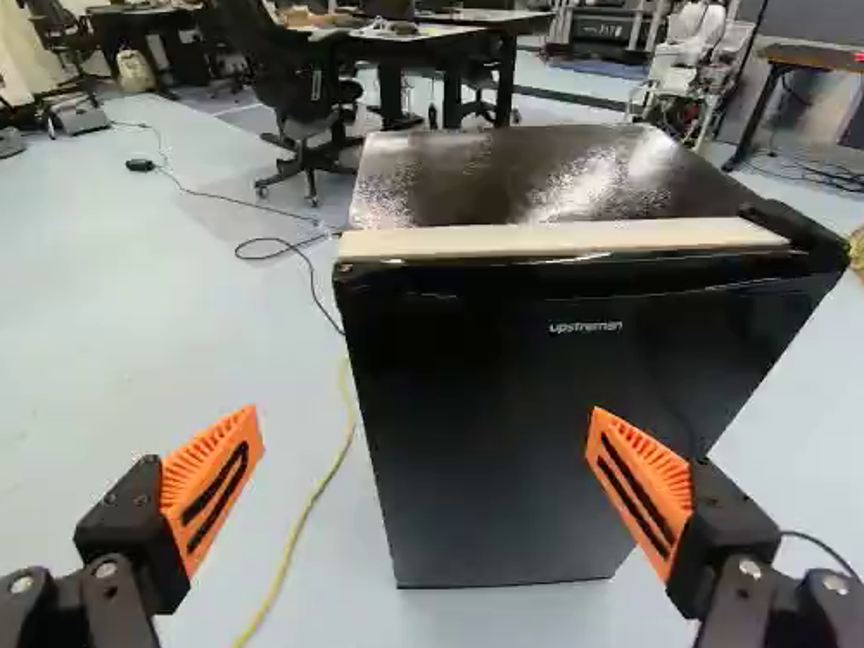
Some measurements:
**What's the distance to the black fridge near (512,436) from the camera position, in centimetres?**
52 centimetres

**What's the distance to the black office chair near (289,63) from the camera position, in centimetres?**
183 centimetres

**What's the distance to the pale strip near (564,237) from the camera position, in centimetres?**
40 centimetres

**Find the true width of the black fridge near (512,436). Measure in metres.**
0.45 metres

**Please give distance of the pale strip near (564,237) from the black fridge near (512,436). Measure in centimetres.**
25 centimetres

